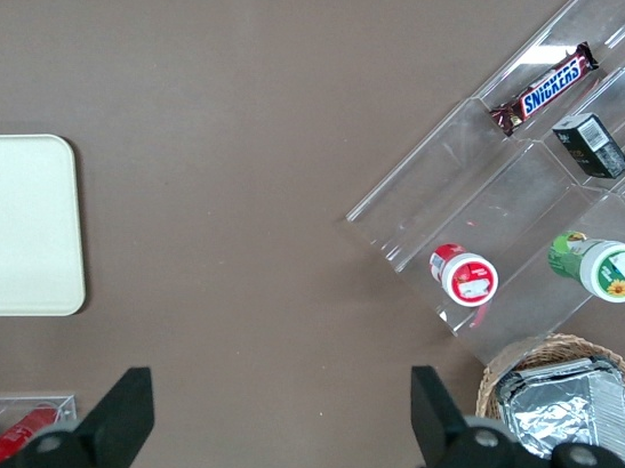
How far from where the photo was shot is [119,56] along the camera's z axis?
590mm

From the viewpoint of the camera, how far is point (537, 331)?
594mm

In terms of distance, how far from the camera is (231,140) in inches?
23.74

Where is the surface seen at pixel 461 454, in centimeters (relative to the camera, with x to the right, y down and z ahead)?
(3.1, 4.6, 9.7)

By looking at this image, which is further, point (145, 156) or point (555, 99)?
point (145, 156)

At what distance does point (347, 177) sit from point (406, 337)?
238mm

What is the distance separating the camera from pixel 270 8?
1.874 ft

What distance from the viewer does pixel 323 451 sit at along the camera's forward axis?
676 millimetres

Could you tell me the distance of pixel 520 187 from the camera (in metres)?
0.59

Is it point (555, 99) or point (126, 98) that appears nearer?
point (555, 99)

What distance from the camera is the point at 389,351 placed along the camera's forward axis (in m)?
0.65

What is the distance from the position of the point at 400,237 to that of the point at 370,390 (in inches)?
8.90

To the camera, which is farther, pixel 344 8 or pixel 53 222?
pixel 53 222

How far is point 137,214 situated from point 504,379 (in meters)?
0.52

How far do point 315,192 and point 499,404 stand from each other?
0.35 meters

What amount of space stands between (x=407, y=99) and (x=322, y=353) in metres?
0.37

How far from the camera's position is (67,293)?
0.65m

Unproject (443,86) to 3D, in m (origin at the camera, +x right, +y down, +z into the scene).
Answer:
(0.170, -0.192, 0.580)

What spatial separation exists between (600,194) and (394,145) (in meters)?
0.26

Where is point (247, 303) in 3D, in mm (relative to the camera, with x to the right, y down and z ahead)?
(-91, 97, 640)

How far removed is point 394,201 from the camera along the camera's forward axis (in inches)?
23.89
